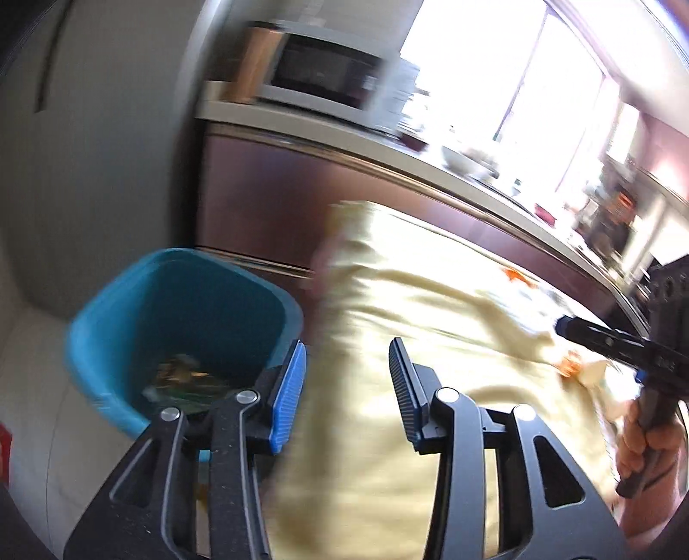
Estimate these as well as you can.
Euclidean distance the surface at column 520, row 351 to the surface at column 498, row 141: 1.230 m
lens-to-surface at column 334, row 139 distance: 0.486 m
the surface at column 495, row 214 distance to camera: 0.652 m
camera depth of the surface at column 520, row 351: 0.245 m
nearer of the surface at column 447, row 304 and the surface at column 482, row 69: the surface at column 447, row 304
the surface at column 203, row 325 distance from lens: 0.289 m
